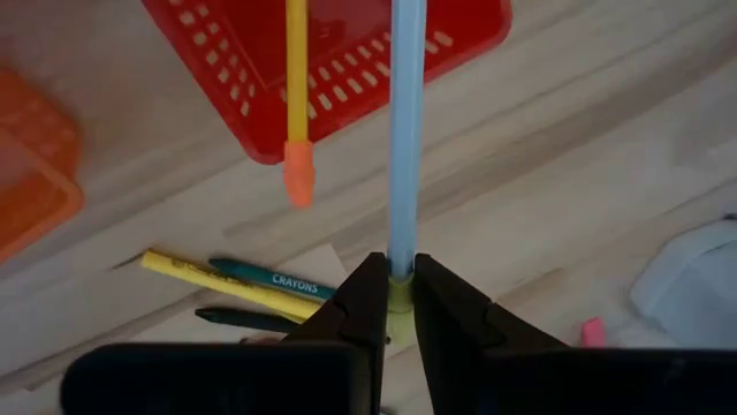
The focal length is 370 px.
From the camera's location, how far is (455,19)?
0.463 feet

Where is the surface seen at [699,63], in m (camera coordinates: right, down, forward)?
(0.227, -0.101, 0.255)

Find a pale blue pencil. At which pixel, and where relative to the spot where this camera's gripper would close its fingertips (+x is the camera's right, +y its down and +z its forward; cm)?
[405,128], offset (-0.2, -3.9, -1.9)

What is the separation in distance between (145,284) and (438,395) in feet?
0.64

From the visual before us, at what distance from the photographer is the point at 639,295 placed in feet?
1.21

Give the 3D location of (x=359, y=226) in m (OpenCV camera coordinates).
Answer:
(-0.007, 0.010, 0.237)

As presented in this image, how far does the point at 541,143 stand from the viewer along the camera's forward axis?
0.25 meters

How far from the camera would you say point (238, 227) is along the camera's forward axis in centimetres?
21.3

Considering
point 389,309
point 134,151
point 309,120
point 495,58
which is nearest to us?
point 389,309

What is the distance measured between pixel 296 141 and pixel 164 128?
8.8cm

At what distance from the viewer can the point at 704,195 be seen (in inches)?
13.07

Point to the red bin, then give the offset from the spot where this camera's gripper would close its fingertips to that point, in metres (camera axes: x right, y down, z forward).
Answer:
(347, 58), offset (-0.021, -0.089, 0.060)

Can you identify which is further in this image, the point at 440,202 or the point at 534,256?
the point at 534,256

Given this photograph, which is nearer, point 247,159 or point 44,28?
point 44,28

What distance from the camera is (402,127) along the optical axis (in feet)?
0.30

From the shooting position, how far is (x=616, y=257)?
1.118 ft

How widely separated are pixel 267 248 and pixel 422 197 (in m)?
0.10

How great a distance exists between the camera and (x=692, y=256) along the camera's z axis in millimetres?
333

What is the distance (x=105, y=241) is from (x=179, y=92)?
9.0 cm
